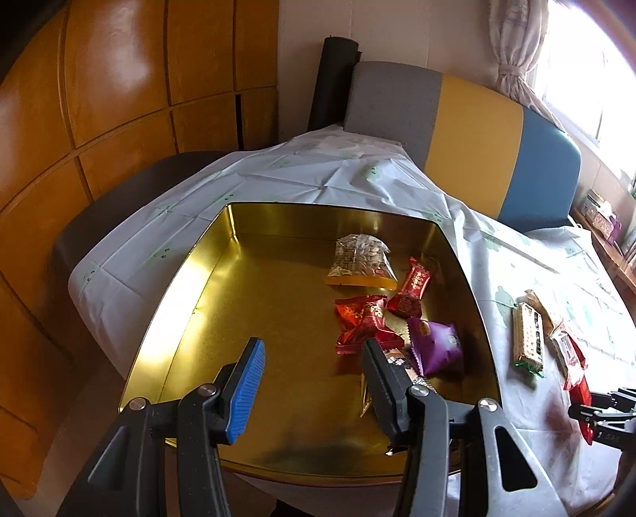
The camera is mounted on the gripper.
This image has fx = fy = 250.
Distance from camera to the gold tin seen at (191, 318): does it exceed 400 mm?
no
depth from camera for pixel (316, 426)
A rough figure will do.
165 mm or so.
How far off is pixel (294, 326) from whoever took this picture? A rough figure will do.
228 mm or so.
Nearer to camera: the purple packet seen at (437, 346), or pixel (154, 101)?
I'd say the purple packet seen at (437, 346).
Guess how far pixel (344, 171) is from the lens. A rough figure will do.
I'd say 473 mm.
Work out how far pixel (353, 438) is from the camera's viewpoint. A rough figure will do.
Somewhere near 158 mm.
